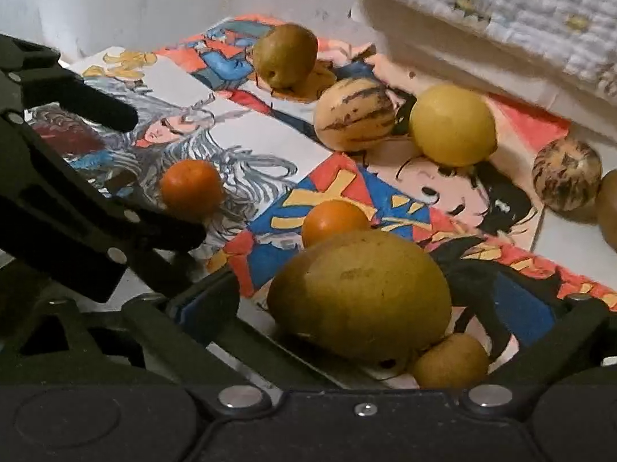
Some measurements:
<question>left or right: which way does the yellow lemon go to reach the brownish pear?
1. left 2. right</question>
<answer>1</answer>
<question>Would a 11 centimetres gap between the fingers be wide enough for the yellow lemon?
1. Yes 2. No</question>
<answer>1</answer>
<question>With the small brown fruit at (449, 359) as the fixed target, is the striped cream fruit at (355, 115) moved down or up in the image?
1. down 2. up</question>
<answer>1</answer>
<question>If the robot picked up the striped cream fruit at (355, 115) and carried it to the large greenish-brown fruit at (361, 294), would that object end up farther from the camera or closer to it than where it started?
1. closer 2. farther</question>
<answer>1</answer>
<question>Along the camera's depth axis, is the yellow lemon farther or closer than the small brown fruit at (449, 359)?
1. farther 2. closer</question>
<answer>1</answer>
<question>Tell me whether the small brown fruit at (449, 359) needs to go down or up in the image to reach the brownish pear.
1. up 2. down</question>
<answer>1</answer>
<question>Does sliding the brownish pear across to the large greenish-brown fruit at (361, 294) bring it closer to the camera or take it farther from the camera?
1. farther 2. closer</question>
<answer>2</answer>
